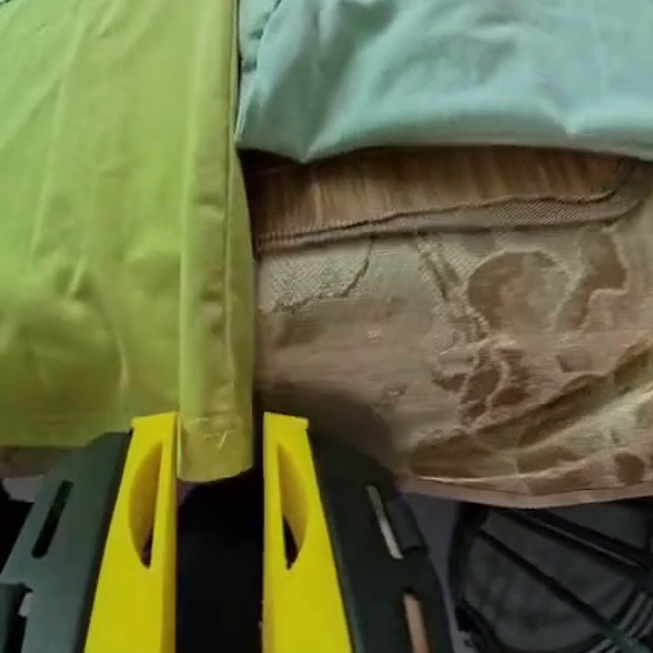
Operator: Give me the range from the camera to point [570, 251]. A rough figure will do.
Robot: 0.20m
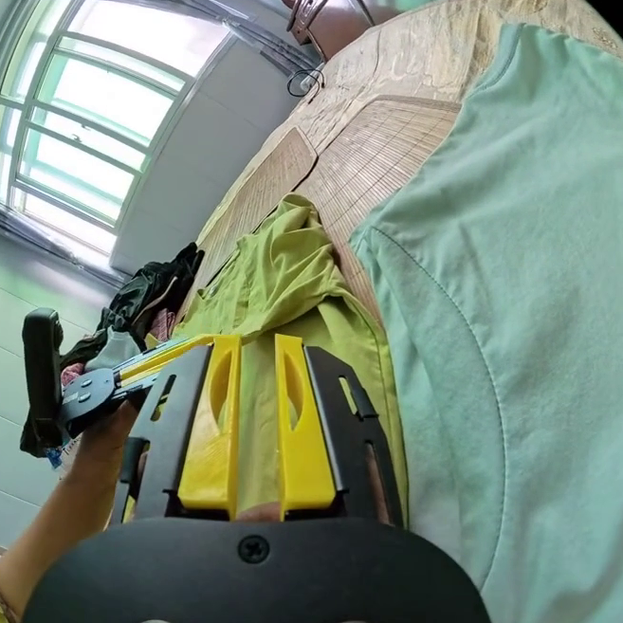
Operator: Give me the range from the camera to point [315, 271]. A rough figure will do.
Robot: 0.28m
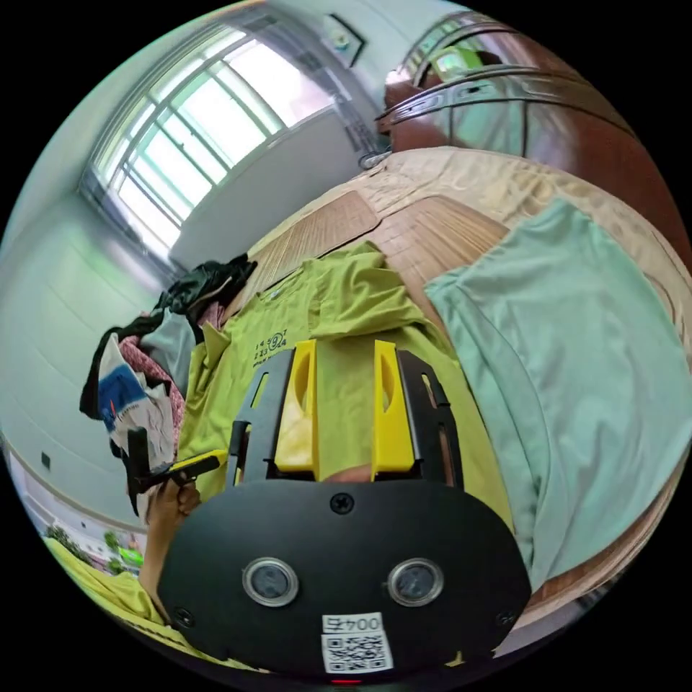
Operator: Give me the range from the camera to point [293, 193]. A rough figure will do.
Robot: 1.62m
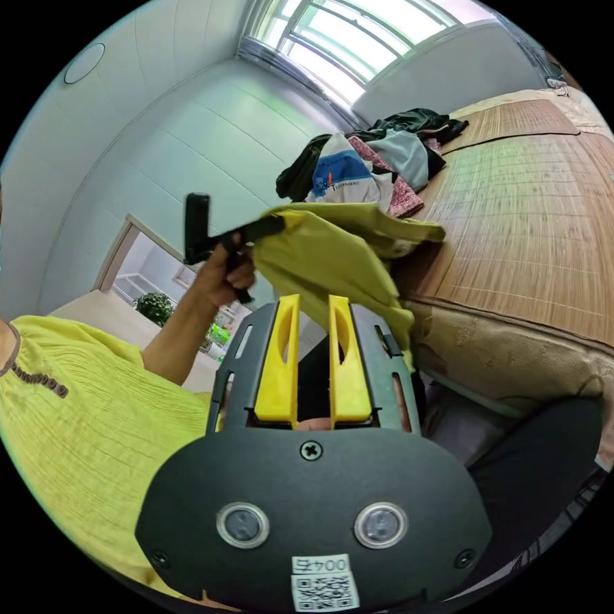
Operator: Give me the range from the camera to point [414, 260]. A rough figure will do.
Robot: 0.43m
